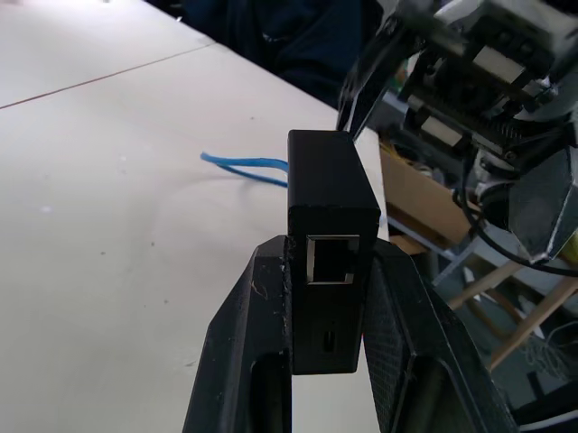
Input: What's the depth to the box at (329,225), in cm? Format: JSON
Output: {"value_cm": 7.9}
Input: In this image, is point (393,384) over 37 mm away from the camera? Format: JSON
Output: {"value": true}
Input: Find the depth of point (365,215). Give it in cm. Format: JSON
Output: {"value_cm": 7.8}
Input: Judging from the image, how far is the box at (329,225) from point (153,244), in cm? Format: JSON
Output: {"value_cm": 21.0}
